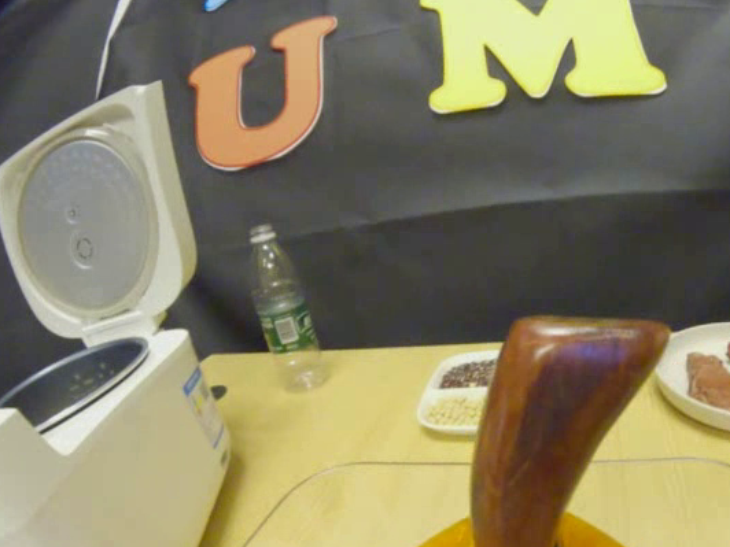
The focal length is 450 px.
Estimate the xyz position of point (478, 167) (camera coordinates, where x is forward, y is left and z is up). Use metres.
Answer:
(0.604, -0.153, 0.177)

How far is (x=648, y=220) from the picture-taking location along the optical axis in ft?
1.68

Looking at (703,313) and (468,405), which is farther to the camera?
(703,313)

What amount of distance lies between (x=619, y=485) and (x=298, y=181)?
64.5 cm

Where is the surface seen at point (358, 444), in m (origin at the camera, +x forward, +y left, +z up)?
(0.386, 0.014, -0.180)

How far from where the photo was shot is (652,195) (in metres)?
0.50

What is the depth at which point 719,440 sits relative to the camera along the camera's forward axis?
23.0cm

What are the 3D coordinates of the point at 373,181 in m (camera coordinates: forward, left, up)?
(0.666, -0.007, 0.160)

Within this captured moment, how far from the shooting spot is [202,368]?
746 mm

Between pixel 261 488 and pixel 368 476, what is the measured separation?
104 millimetres

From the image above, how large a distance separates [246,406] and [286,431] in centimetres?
11.5

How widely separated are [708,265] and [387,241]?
485 millimetres

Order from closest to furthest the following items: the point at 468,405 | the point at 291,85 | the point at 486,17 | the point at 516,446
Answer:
the point at 516,446 < the point at 468,405 < the point at 486,17 < the point at 291,85

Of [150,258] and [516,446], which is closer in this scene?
[516,446]

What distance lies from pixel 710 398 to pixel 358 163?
0.59 metres

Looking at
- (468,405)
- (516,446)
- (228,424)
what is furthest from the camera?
(228,424)

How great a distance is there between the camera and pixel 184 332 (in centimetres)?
35.8

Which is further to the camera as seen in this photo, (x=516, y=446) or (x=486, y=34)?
(x=486, y=34)

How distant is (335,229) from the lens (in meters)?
0.70

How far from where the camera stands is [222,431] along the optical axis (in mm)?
349

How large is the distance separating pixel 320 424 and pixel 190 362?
18.0 centimetres

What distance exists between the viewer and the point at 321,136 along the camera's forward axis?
26.77 inches

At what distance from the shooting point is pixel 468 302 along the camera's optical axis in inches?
25.44
